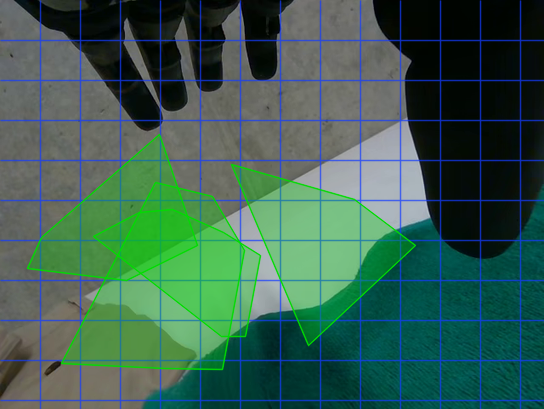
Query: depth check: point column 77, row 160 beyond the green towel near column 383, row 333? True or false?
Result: True
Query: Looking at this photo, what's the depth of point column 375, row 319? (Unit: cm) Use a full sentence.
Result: In this image, the depth of point column 375, row 319 is roughly 22.3 centimeters.
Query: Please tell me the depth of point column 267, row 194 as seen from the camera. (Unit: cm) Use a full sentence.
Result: The distance between the lens and point column 267, row 194 is 66.8 centimeters.
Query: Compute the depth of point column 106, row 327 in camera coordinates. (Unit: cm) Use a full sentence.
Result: The distance from the camera to point column 106, row 327 comes out to 36.5 centimeters.
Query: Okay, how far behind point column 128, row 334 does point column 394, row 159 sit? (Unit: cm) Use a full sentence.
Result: Compared with point column 128, row 334, point column 394, row 159 is farther from the lens by 20.9 centimeters.
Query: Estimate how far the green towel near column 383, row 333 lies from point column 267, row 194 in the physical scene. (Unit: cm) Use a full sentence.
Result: From point column 267, row 194 to the green towel near column 383, row 333 it is 47.5 centimeters.
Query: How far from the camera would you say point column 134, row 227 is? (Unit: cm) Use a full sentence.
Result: From the lens, point column 134, row 227 is about 59.6 centimeters away.
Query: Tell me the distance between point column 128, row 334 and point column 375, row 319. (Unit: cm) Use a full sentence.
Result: The real-world distance between point column 128, row 334 and point column 375, row 319 is approximately 25.0 centimeters.
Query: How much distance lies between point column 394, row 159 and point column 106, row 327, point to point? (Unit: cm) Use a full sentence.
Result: Between point column 394, row 159 and point column 106, row 327, the distance is 47.3 centimeters.
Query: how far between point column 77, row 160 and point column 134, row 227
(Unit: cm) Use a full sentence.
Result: The segment joining point column 77, row 160 and point column 134, row 227 has a length of 14.4 centimeters.
